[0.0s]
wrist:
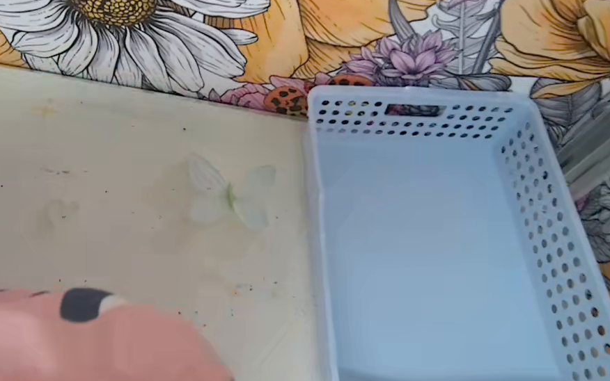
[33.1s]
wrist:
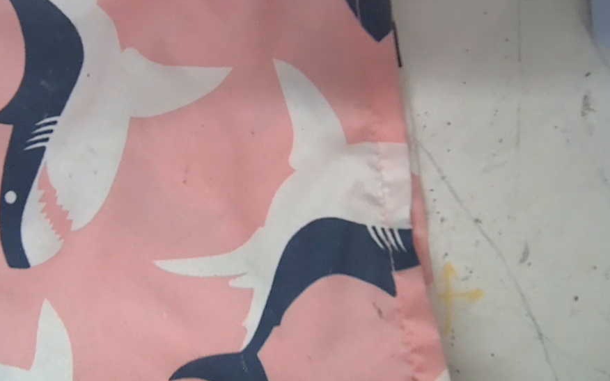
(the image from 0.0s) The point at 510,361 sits 510mm from the camera.
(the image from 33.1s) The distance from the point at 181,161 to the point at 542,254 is 140mm.
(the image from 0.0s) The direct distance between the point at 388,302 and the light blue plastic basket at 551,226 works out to 180mm.
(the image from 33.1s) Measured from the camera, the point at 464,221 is 189mm away.
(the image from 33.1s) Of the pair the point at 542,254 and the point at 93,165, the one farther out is the point at 542,254.
